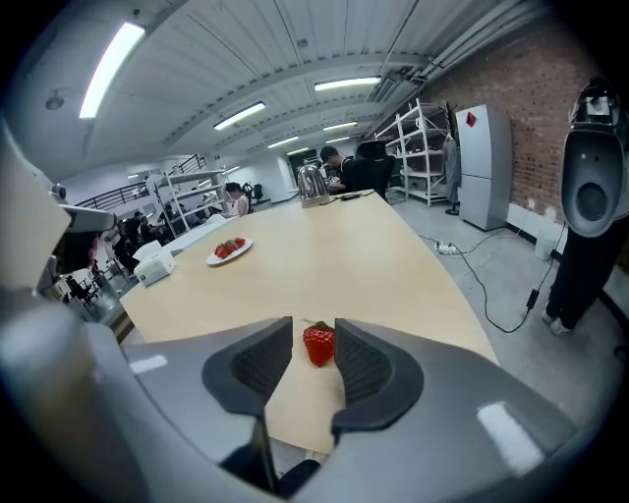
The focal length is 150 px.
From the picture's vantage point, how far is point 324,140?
467.0 cm

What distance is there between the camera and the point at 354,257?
0.839ft

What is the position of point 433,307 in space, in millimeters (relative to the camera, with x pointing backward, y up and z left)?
(-129, -67, -128)

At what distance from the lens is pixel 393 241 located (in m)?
0.271

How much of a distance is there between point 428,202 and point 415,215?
0.533 m

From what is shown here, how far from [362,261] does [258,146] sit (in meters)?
6.028

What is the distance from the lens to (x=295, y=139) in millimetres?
4550

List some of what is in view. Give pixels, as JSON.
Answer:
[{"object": "loose strawberry", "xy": [316, 346]}]

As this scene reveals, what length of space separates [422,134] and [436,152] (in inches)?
18.12

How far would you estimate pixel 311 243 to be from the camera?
1.160 feet

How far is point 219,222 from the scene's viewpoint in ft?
3.797

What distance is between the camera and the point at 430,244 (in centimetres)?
142.2

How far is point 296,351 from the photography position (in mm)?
130

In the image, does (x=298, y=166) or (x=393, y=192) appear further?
(x=298, y=166)

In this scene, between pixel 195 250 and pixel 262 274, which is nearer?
pixel 262 274

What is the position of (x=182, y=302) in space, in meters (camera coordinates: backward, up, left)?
(-0.240, -0.121, 0.284)

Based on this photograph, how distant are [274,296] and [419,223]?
7.791ft

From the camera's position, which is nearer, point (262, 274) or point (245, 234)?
point (262, 274)
